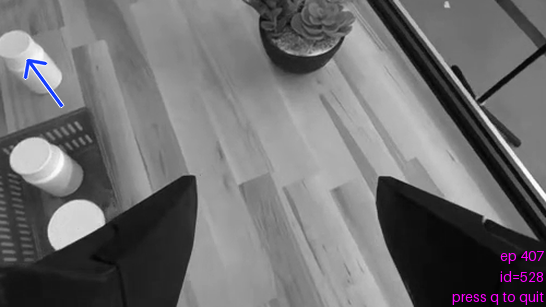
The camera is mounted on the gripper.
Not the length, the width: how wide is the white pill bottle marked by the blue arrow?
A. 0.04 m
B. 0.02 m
A. 0.04 m
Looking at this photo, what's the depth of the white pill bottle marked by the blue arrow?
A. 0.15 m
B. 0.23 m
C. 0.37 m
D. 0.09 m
C. 0.37 m
